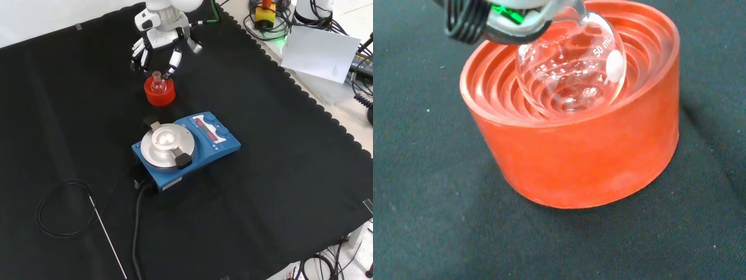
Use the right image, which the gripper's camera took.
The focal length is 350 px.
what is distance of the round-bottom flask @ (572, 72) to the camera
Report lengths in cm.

14.8

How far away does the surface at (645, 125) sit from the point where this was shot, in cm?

13.2

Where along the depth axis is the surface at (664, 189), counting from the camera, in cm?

15.5

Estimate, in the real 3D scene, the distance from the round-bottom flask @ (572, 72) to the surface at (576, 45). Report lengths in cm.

1.1

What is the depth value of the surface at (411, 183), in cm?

18.7

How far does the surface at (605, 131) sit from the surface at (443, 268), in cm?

9.0

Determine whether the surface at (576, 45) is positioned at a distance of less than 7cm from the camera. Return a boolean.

false

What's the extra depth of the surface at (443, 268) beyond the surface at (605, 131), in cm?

2.7

